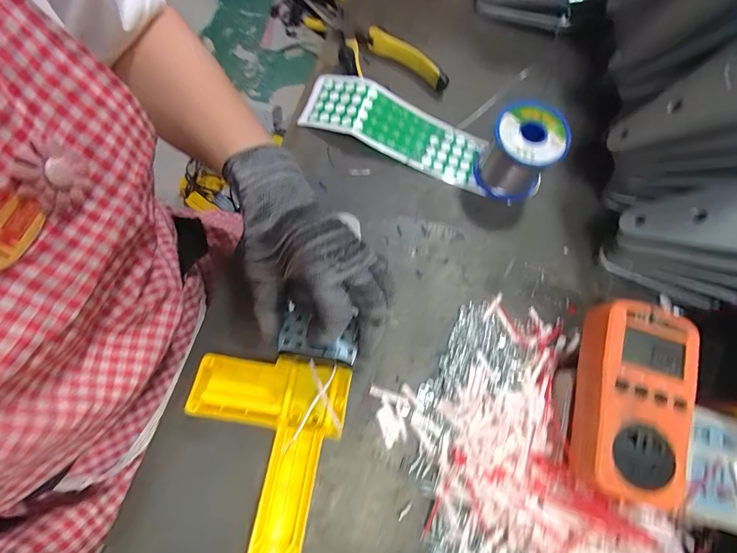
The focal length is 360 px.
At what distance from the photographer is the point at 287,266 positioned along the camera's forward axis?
253 millimetres

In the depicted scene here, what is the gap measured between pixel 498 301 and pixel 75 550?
38.0cm

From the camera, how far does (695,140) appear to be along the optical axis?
27.9cm

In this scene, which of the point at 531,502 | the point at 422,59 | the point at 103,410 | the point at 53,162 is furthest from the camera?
the point at 422,59

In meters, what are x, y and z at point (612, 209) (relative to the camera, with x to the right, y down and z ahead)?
(0.248, -0.068, 0.368)

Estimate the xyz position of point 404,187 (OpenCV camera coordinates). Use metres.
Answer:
(0.036, -0.089, 0.363)

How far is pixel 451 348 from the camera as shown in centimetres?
31.5

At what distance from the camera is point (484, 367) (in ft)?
0.995

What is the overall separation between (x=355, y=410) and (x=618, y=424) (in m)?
0.186

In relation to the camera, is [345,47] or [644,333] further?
[345,47]

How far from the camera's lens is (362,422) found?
0.962 feet

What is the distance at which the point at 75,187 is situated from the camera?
0.196 m

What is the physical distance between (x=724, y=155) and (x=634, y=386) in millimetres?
194

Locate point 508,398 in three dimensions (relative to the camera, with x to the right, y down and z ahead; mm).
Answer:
(113, 99, 292)

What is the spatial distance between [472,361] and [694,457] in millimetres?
168

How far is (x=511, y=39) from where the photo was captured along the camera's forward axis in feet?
1.514

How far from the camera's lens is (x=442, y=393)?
0.986 feet

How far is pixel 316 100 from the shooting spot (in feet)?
1.260

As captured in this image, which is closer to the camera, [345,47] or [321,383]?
[321,383]

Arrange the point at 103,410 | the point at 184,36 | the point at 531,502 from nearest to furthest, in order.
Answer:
the point at 103,410 → the point at 531,502 → the point at 184,36

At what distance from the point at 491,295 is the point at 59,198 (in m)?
0.315

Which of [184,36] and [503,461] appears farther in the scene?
[184,36]

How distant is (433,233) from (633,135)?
7.16 inches
